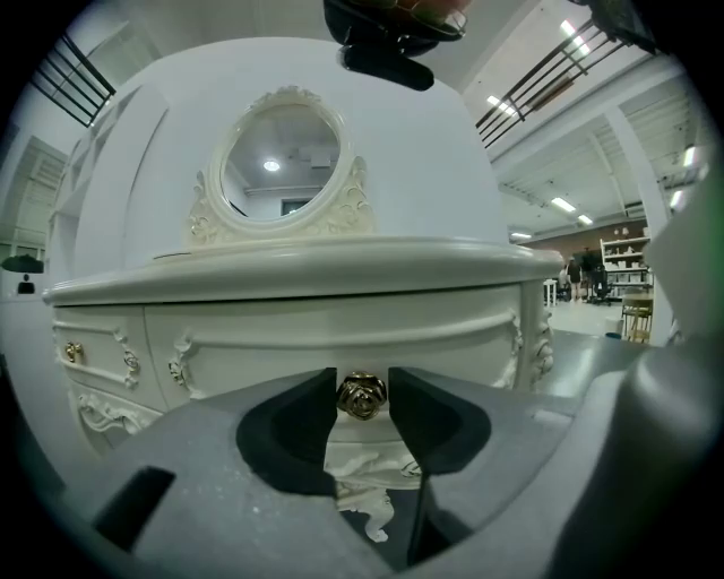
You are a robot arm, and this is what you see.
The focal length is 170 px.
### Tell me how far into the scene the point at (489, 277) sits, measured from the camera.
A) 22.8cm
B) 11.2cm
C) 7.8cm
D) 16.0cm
B)

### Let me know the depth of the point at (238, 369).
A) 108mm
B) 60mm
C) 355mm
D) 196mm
A)

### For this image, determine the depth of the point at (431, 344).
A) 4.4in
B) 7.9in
A)

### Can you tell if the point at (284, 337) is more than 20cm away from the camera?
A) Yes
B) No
B)

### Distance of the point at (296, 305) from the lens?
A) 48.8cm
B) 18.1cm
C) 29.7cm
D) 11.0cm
D)

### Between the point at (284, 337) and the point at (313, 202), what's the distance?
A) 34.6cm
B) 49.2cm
B)

